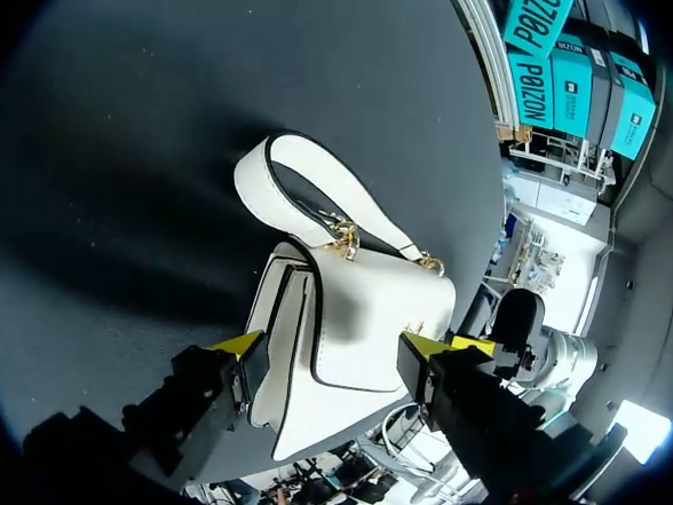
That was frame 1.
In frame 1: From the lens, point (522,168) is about 309 centimetres away.
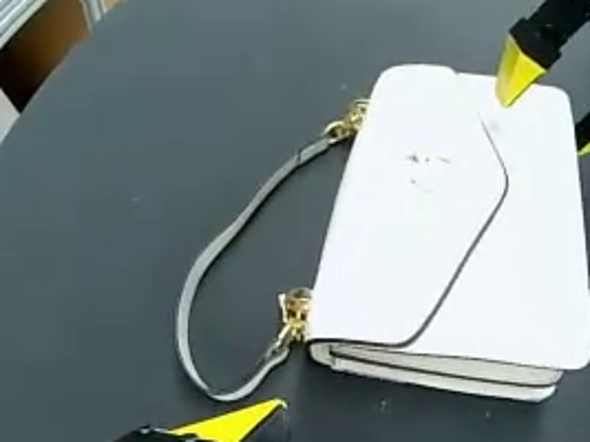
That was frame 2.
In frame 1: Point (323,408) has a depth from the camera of 12 centimetres.
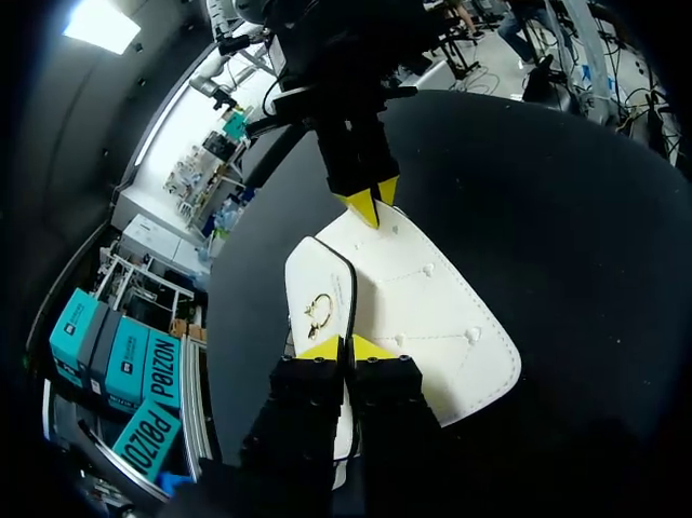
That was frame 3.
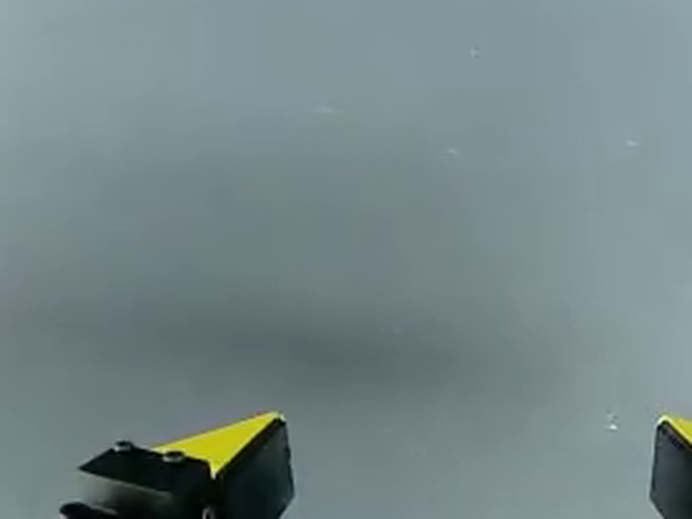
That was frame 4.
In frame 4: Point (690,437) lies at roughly 8 centimetres from the camera.
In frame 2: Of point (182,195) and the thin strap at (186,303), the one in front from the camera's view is the thin strap at (186,303).
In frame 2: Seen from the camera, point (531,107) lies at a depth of 26 centimetres.
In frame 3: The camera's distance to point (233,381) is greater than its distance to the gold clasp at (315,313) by 15 centimetres.
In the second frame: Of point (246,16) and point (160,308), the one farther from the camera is point (246,16).
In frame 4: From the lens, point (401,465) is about 21 centimetres away.
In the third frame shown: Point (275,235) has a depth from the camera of 40 centimetres.
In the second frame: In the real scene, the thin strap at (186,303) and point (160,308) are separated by 2 centimetres, point to point.
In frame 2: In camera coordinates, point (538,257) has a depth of 20 centimetres.
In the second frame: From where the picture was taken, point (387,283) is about 21 centimetres away.
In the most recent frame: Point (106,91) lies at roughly 24 centimetres from the camera.
